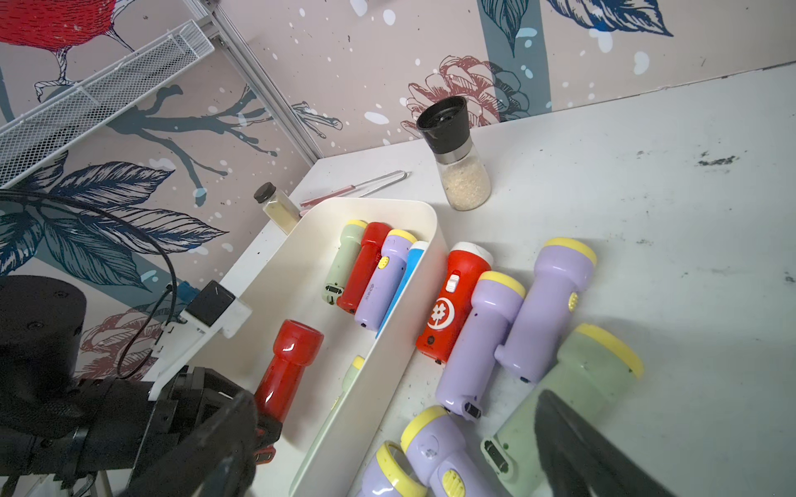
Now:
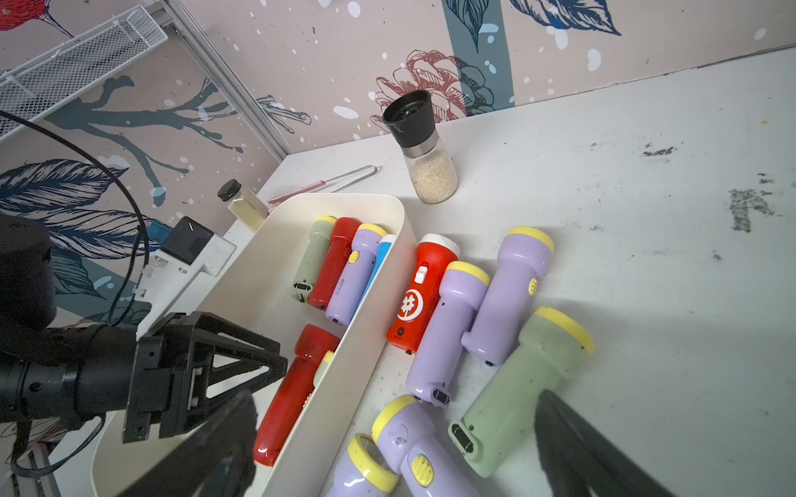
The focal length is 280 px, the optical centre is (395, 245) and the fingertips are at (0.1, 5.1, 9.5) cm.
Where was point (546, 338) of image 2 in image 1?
[589, 358]
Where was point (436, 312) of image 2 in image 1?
[468, 323]
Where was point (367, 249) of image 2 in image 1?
[396, 255]
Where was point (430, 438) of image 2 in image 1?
[461, 452]
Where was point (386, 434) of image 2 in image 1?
[415, 444]
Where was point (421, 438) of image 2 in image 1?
[452, 452]
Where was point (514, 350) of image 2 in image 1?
[552, 368]
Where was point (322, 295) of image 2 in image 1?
[352, 299]
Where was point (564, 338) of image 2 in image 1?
[608, 358]
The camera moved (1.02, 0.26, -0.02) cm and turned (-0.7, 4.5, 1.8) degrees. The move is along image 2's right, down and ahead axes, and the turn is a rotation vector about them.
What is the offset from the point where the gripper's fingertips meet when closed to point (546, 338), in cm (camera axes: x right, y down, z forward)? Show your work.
In image 1: (589, 358)
Lens distortion: small
Without the rotation = (589, 358) rotated by (0.7, -4.5, -1.8) degrees = (560, 343)
Disparity in x = 560 − 546 = 14 px
Pixels from centre = 560 − 395 = 165 px
Depth = (focal length × move right − pixels from centre × move ahead) / disparity = (280 × 1.02 − 165 × (-0.02)) / 14 = (285.6 − (-3.3)) / 14 = 288.9 / 14 = 20.6 cm
Right of the camera ≈ 11.2 cm
Down from the camera ≈ 6.4 cm
From the fingertips = (right, down, depth) − fingertips = (11.2, 6.4, 20.6) − (0.1, 5.1, 9.5) = (11.1, 1.3, 11.1) cm
If I closed now, would that point be between the fingertips? no
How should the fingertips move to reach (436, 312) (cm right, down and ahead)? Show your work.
In image 1: (468, 323)
Lens distortion: small
Without the rotation = (468, 323) rotated by (0.7, -4.5, -1.8) degrees = (447, 316)
Disparity in x = 447 − 436 = 11 px
Pixels from centre = 447 − 395 = 52 px
Depth = (focal length × move right − pixels from centre × move ahead) / disparity = (280 × 1.02 − 52 × (-0.02)) / 11 = (285.6 − (-1.04)) / 11 = 286.64 / 11 = 26.1 cm
Right of the camera ≈ 3.8 cm
Down from the camera ≈ 5.9 cm
From the fingertips = (right, down, depth) − fingertips = (3.8, 5.9, 26.1) − (0.1, 5.1, 9.5) = (3.7, 0.8, 16.6) cm
If I closed now, would that point be between the fingertips? no
